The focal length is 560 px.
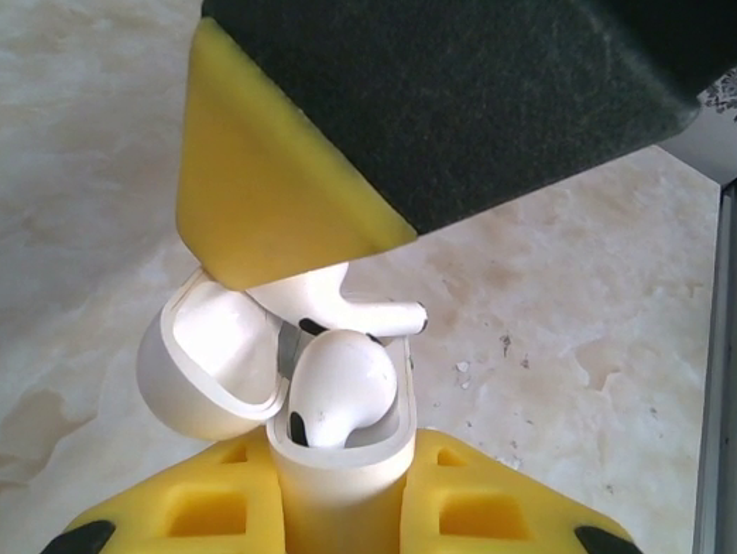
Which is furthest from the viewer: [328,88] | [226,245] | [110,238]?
[110,238]

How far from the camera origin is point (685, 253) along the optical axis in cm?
47.6

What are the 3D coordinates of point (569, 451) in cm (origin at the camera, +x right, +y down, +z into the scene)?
(10.7, 9.3, 30.4)

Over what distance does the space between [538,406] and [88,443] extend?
0.750 ft

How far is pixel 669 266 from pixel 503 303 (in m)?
0.187

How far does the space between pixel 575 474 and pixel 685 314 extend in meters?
0.194

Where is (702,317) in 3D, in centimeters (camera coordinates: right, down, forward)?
(25.0, 3.0, 42.8)

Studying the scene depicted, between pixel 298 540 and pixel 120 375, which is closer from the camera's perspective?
pixel 298 540

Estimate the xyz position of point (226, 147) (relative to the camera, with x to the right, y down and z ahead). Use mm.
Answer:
(-18, -16, 69)

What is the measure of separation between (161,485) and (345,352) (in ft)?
0.095

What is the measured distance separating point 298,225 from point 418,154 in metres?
0.019

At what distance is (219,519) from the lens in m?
0.071

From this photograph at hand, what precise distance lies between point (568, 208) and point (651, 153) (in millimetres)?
193

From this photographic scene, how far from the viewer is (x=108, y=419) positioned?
226 mm

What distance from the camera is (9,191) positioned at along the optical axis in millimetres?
275

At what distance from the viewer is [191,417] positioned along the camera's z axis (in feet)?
0.238

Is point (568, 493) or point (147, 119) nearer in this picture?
point (568, 493)

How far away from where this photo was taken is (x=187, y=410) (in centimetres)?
7.2

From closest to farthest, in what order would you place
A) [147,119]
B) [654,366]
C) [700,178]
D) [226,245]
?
1. [226,245]
2. [147,119]
3. [654,366]
4. [700,178]

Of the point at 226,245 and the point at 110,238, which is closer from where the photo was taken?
the point at 226,245

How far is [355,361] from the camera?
0.253ft

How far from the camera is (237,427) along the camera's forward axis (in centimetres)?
7.3

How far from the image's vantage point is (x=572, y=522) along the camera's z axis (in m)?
0.066
